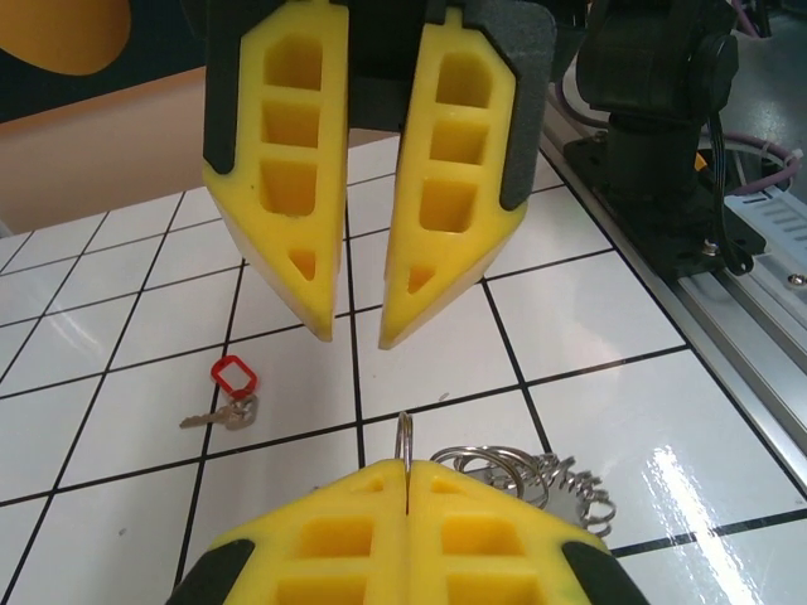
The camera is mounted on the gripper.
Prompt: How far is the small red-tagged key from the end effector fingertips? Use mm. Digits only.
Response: 267

